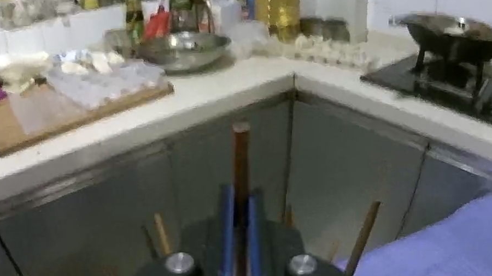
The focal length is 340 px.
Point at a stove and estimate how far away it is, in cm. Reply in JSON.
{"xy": [468, 89], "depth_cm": 71.5}
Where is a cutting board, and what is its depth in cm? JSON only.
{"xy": [62, 116], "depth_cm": 58.3}
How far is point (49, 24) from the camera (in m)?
0.868
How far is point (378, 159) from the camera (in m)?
0.743
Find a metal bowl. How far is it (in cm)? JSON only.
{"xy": [186, 52], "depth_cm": 85.2}
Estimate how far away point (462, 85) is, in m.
0.736
